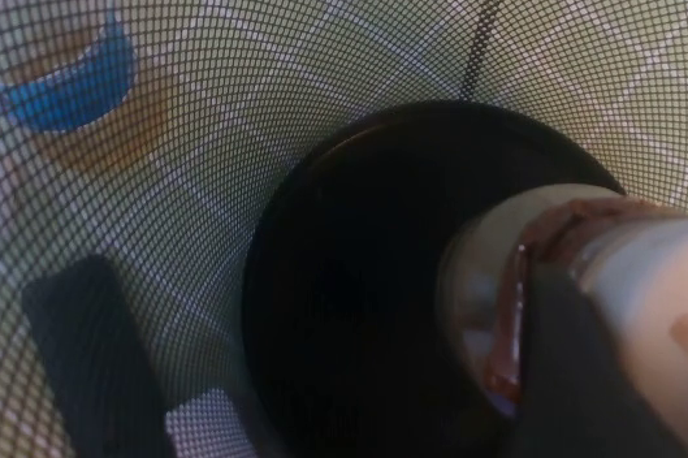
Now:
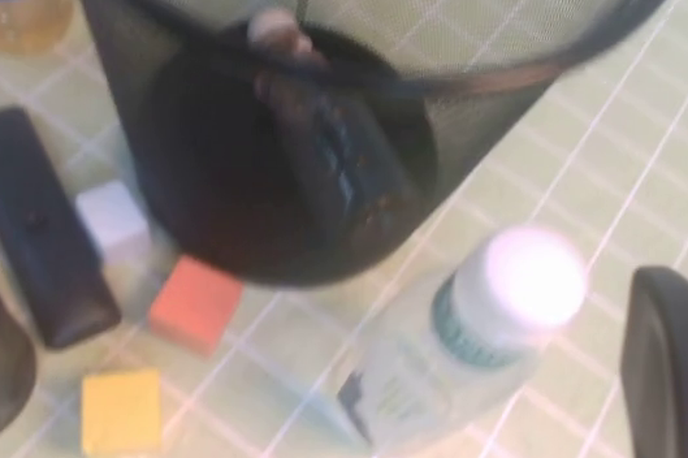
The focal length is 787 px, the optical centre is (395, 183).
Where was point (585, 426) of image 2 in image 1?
out of view
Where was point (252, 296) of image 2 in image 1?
out of view
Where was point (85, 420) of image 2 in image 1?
out of view
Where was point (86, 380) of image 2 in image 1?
out of view
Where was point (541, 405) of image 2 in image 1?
out of view
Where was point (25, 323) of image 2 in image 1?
out of view
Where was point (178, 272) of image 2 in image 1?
out of view
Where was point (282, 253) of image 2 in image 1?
out of view
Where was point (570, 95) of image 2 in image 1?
out of view
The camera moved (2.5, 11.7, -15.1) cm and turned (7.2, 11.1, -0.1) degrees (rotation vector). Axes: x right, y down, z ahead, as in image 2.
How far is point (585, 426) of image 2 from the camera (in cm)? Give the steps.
In image 1: out of view, so can't triangulate
Depth ~ 45.9 cm
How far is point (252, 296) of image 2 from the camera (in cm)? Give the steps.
In image 1: out of view, so can't triangulate
Depth ~ 45.2 cm
